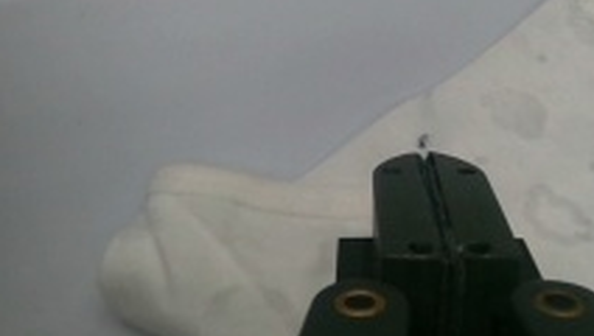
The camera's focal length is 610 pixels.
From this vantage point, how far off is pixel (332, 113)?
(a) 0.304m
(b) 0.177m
(b)
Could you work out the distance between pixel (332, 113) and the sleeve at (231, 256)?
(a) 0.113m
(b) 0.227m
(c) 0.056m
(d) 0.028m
(c)
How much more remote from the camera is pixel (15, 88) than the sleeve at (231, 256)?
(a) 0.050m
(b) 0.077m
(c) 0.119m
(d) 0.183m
(a)
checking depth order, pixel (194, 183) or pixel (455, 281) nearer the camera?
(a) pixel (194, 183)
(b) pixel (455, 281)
(b)
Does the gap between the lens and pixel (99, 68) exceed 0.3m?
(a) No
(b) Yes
(a)
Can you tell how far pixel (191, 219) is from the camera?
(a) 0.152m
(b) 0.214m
(a)
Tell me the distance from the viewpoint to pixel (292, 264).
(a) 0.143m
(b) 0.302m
(a)
